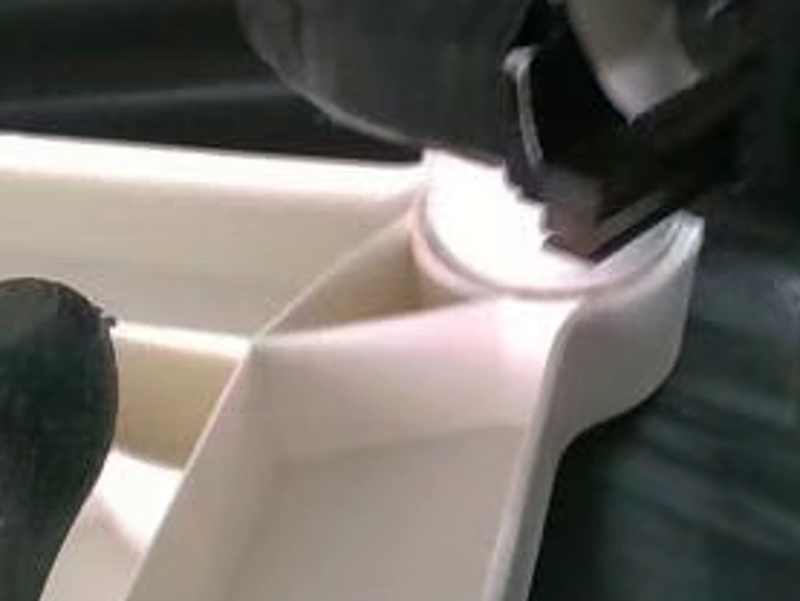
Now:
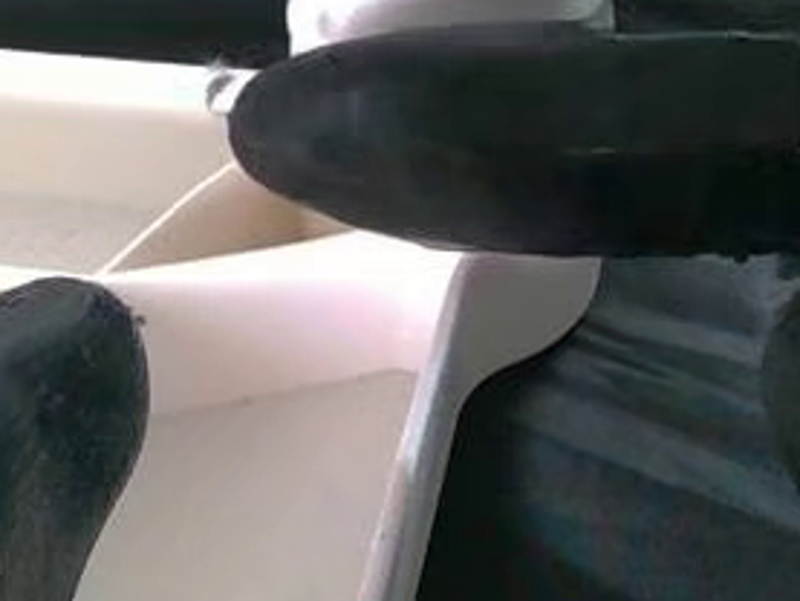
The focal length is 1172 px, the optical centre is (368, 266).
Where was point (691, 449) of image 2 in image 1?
[771, 510]
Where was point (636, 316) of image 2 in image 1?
[726, 390]
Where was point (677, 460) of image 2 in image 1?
[758, 520]
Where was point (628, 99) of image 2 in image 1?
moved
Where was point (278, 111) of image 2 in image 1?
moved
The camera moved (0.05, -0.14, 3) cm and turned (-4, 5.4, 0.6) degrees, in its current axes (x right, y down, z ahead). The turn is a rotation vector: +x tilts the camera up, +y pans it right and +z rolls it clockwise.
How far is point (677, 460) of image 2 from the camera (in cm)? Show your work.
Same point in image 1: (758, 520)
Lens distortion: small
Corrected for the turn = (758, 520) rotated by (4, -5.4, -0.6) degrees = (637, 427)
Parallax in x = 637 - 677 = -40 px
Pixels from centre = 637 - 368 = 269 px
Depth = (focal length × move right - pixels from centre × move ahead) / parallax = (1172 × 0.05 - 269 × 3) / (-40) = (58.6 - 807) / (-40) = -748.4 / (-40) = 18.7 cm
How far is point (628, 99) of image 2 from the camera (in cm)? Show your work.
Same point in image 1: it moved, so can't triangulate
Depth ≈ 11.7 cm
